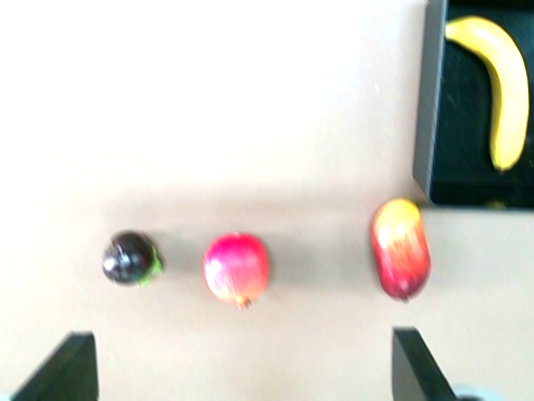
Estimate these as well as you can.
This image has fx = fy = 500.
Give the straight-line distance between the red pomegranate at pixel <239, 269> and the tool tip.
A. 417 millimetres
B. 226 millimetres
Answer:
A.
